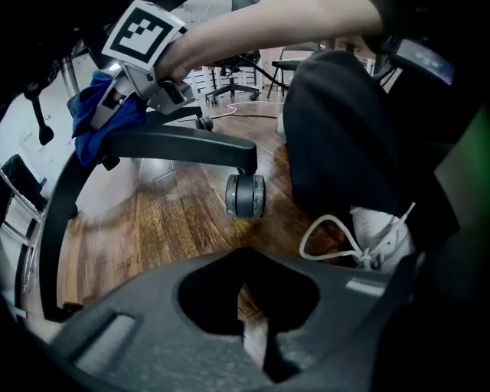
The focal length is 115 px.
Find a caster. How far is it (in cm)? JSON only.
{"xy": [246, 194], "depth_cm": 13.0}
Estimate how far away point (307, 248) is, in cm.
13.8
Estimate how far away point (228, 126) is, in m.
0.424
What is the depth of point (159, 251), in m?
0.140
